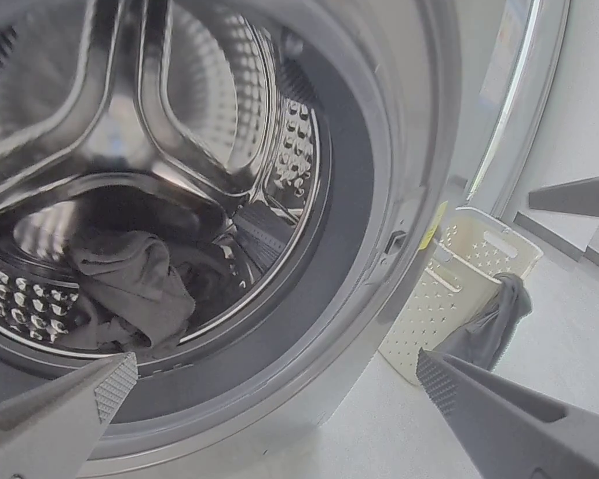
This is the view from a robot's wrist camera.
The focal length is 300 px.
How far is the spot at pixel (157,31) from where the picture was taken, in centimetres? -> In this image, the depth of the spot at pixel (157,31) is roughly 28.1cm.
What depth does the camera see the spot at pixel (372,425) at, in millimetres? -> From the lens, the spot at pixel (372,425) is about 610mm away.
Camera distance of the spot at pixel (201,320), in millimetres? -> Measured from the camera, the spot at pixel (201,320) is 320mm away.
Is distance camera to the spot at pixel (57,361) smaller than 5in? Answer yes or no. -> no
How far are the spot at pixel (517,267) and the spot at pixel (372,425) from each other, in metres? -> The 3D distance between the spot at pixel (517,267) and the spot at pixel (372,425) comes to 0.549m.
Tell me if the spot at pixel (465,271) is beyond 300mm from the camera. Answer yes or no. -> yes
